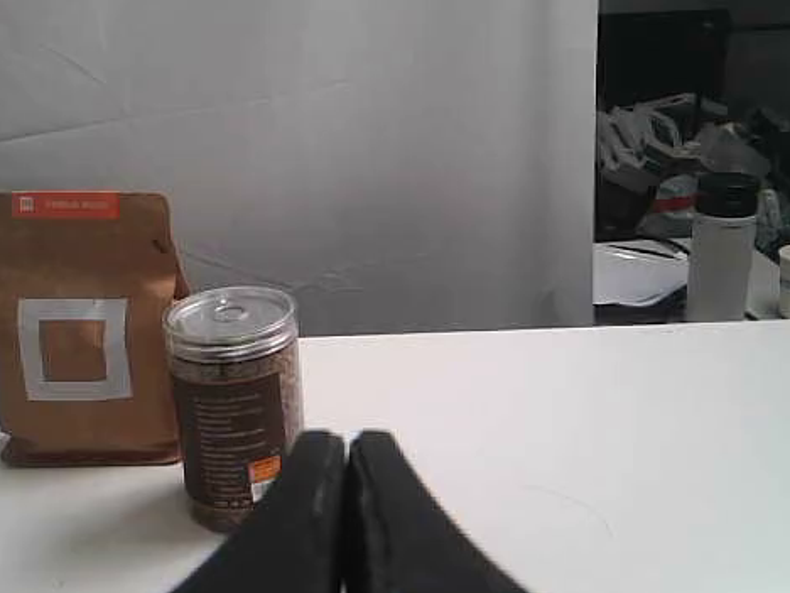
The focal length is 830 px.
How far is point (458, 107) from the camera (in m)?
0.88
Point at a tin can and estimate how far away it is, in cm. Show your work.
Location: (235, 402)
Endpoints: (177, 415), (301, 399)
Span in the image = √((301 − 177)² + (415 − 399)²) = 125 px
Real span ≈ 7.1 cm
Depth = focal length × real span / span in the image = 830 × 7.1 / 125 = 47.1 cm
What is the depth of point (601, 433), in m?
0.57
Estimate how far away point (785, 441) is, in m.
0.55
